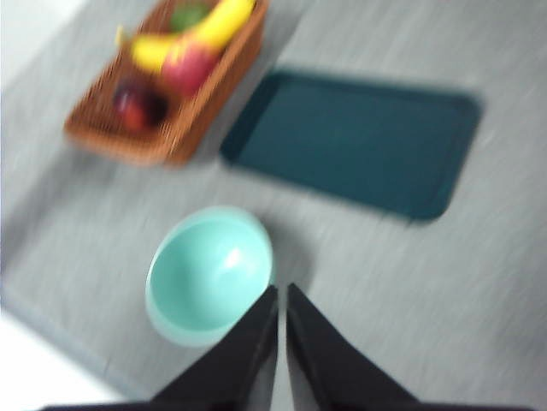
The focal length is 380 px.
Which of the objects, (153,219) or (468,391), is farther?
(153,219)

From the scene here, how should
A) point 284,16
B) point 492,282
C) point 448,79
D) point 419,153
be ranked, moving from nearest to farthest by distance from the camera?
point 492,282 < point 419,153 < point 448,79 < point 284,16

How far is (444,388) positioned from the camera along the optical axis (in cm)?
29.4

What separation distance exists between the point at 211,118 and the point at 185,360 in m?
0.289

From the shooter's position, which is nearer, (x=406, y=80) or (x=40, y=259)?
(x=406, y=80)

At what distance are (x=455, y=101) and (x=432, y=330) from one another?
0.235 metres

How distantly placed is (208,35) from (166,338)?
36.7cm

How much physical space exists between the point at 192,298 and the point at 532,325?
11.26 inches

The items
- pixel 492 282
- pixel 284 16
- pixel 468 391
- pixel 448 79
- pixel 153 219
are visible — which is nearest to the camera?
pixel 468 391

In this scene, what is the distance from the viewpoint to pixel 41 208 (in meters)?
0.531

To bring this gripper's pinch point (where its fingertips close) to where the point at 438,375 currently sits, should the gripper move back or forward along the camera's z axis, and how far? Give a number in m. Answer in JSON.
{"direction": "forward", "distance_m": 0.176}

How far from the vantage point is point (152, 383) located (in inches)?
14.46

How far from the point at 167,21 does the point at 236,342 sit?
1.899 ft

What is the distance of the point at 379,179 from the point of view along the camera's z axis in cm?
39.1

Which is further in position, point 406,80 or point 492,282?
point 406,80

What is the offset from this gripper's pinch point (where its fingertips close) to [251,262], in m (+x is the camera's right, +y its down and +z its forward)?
(-0.029, 0.027, 0.251)

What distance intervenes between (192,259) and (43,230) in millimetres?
266

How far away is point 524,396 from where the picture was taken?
0.277 m

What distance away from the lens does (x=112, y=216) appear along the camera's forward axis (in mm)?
485

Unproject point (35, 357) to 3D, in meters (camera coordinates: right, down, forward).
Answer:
(-0.267, 0.167, 0.421)

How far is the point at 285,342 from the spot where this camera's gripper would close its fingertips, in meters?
0.245

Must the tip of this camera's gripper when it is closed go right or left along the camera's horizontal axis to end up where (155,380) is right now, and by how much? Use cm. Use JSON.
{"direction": "left", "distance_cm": 12.0}

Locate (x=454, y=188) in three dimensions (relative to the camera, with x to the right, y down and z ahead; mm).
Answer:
(165, -15, 366)

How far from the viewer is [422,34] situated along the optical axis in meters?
0.469

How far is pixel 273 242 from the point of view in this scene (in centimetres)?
39.9

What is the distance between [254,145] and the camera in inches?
18.32

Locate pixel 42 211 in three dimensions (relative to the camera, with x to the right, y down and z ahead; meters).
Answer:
(-0.325, 0.009, 0.529)
